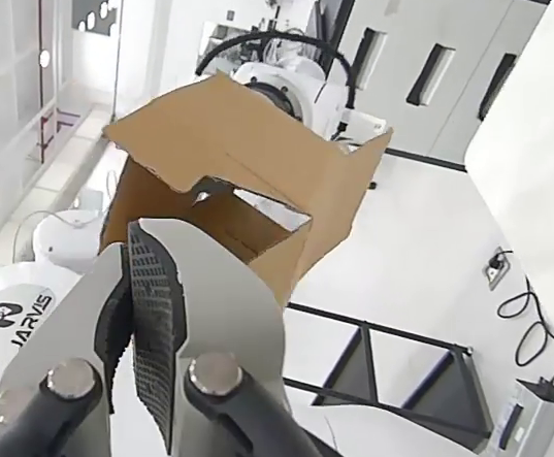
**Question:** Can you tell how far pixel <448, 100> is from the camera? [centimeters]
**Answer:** 110.6 cm.

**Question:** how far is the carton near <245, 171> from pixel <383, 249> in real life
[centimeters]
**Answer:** 282.1 cm.

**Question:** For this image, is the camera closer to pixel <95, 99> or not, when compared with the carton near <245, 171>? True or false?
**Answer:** False.

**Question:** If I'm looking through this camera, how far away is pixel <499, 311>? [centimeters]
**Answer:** 183.5 cm.

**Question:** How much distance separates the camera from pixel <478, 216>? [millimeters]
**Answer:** 2121 mm.

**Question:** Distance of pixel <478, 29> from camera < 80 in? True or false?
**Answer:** True.

